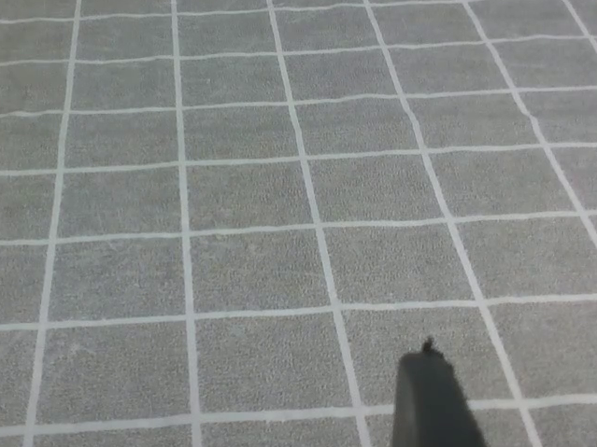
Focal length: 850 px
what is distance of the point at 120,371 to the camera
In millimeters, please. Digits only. 268
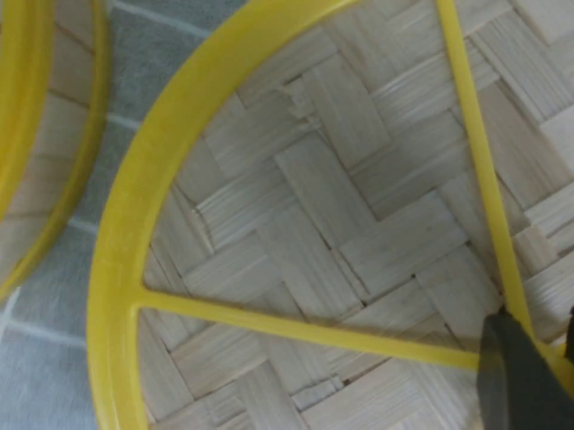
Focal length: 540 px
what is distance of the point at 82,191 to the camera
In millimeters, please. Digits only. 219
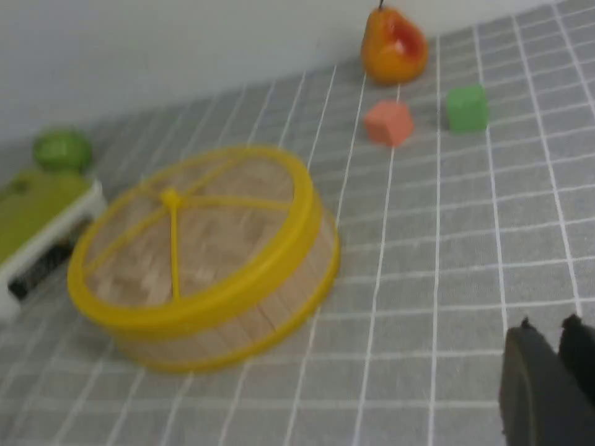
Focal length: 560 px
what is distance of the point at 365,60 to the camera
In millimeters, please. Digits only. 709
